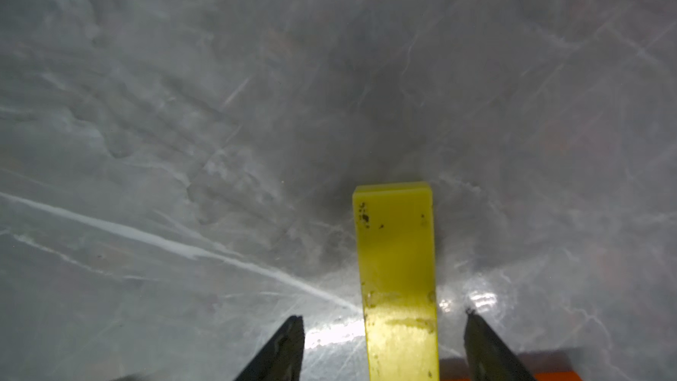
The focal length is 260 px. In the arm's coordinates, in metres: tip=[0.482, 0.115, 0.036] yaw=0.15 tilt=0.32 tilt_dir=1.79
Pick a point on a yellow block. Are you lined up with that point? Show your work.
Yellow block: at (397, 278)
Going straight down, the gripper lands at: (374, 323)
Gap right in the image ≈ 0.009 m
Gap up in the image ≈ 0.018 m
Image right, in the arm's axes = (cos(yaw), sin(yaw)) = (cos(0.15), sin(0.15)) = (0.989, 0.149)
Image up, in the arm's axes = (-sin(yaw), cos(yaw)) = (-0.149, 0.989)
Move = gap right × image right + gap up × image up = 0.009 × (0.989, 0.149) + 0.018 × (-0.149, 0.989) = (0.006, 0.019) m
Target = tip + move = (0.482, 0.115) + (0.006, 0.019) = (0.488, 0.134) m
Length of the move = √(0.006² + 0.019²) = 0.01992 m
Lined up (within 0.02 m)? 0.01992 < 0.02, so yes
